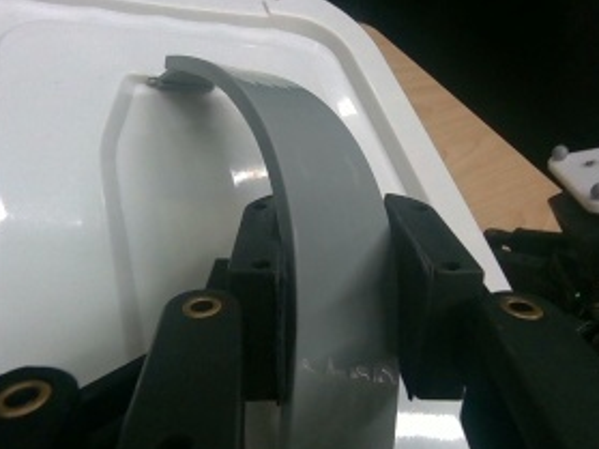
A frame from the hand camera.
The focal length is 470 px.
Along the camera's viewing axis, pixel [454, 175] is forty-six centimetres out.
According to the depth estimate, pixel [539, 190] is forty-nine centimetres from the camera.
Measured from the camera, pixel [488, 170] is forty-eight centimetres away.
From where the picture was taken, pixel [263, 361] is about eight centimetres away.
